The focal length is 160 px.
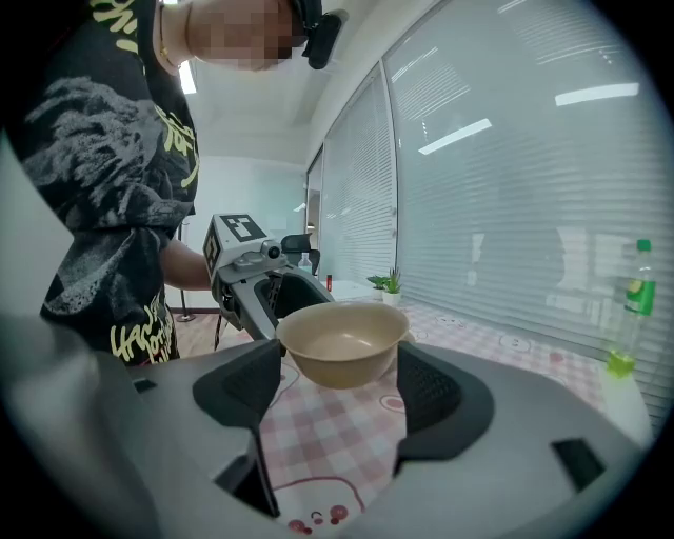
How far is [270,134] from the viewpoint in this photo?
216.1 cm

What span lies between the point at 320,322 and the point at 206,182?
9.882 feet

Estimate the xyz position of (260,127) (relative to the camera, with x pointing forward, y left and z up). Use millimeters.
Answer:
(2090, 1378, 2465)

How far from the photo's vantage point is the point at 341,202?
120.5 centimetres

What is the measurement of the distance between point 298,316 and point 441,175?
0.644 metres

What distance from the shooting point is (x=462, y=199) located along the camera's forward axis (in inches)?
16.22

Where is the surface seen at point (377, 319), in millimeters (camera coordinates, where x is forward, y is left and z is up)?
(156, -40, -54)

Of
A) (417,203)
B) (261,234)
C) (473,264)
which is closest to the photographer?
(261,234)

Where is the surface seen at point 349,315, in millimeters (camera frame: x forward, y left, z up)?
(168, -11, -53)

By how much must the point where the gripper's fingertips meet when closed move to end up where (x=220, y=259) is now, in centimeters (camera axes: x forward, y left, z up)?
(5.0, 12.8, 6.2)

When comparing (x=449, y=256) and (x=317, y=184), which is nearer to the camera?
(x=449, y=256)

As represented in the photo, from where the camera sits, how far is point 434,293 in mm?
531

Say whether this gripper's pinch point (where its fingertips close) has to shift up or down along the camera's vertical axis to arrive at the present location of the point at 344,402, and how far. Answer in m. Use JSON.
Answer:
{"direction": "down", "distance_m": 0.117}

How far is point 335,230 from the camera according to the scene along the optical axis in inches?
51.50

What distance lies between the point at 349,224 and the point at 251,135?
2697mm

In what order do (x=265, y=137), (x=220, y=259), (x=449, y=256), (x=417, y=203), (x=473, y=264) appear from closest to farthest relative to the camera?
(x=220, y=259)
(x=473, y=264)
(x=449, y=256)
(x=417, y=203)
(x=265, y=137)

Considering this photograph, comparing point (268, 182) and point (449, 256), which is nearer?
point (449, 256)

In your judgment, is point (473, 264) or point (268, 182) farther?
point (268, 182)

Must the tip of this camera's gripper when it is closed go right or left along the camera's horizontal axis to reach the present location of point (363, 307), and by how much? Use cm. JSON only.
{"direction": "right", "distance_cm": 3.4}

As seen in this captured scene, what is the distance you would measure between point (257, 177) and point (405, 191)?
2467 millimetres

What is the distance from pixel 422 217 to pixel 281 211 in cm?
227.0

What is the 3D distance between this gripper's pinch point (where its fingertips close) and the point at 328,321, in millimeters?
60

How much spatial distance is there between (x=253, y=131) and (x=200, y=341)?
3.299 metres

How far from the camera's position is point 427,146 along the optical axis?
19.57 inches

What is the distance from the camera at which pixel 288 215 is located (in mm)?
2385

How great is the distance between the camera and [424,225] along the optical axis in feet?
1.831

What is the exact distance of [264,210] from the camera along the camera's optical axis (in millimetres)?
2249
